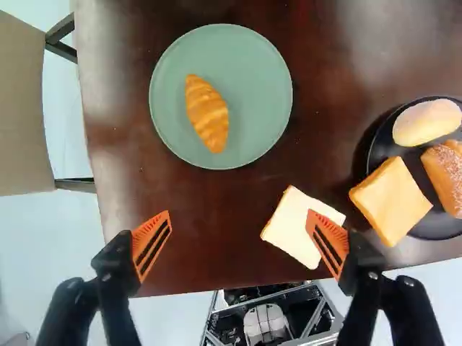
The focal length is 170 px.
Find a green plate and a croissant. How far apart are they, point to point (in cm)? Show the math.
Green plate: pixel (227, 54), depth ~ 30.3 cm
Croissant: pixel (206, 106), depth ~ 27.4 cm
Offset across the image ~ 11.0 cm
Depth offset = 30.3 - 27.4 = 2.9 cm
Distance = sqrt(offset across the image**2 + depth offset**2) = sqrt(11.0**2 + 2.9**2) = 11.4 cm
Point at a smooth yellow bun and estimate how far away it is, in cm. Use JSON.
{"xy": [427, 120], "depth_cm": 24.5}
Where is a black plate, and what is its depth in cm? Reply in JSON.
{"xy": [427, 230], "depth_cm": 29.8}
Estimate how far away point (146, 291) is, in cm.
34.1
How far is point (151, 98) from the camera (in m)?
0.306
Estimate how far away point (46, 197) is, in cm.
115.0
